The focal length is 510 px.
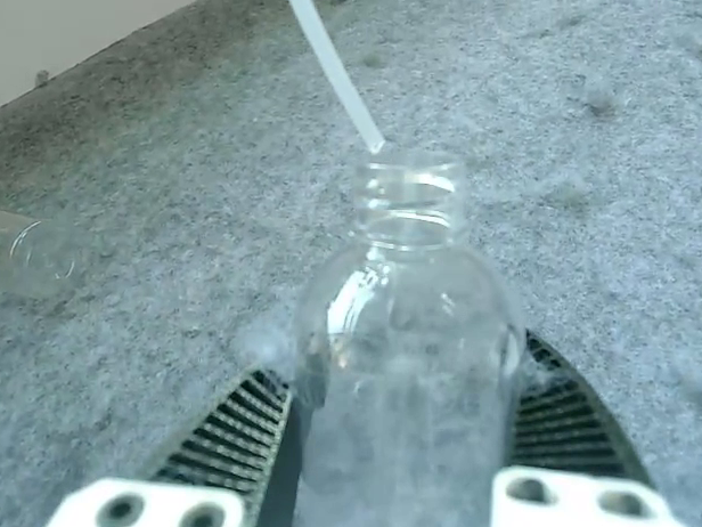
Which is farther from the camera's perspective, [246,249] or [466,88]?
[466,88]

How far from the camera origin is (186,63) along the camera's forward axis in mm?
425

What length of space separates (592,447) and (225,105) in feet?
1.151

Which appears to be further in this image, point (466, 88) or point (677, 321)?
point (466, 88)

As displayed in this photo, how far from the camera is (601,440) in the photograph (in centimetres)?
9.1

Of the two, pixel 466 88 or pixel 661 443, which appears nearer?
pixel 661 443

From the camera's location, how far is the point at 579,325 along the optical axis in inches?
8.93

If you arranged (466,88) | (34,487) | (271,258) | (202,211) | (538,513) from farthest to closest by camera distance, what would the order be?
(466,88) → (202,211) → (271,258) → (34,487) → (538,513)

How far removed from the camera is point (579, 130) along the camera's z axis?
311 millimetres

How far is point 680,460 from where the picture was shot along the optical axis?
0.186 metres

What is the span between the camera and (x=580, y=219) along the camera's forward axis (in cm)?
26.6

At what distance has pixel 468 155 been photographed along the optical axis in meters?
0.309

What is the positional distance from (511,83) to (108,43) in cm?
33.3

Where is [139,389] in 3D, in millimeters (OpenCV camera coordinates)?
(-96, 57, 234)

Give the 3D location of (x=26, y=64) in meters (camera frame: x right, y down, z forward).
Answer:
(-0.250, -0.153, 0.397)

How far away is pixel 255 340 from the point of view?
24.3cm

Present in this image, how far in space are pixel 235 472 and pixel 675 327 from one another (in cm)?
20.5

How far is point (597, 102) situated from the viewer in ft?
1.069

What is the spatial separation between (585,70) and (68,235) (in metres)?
0.348

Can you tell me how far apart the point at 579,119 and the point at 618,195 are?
0.224 ft

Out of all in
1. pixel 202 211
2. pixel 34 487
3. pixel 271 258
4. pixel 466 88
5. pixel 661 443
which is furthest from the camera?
pixel 466 88

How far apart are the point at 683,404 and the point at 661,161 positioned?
0.146 metres

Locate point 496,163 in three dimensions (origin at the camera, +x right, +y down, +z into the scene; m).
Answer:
(0.085, -0.058, 0.302)
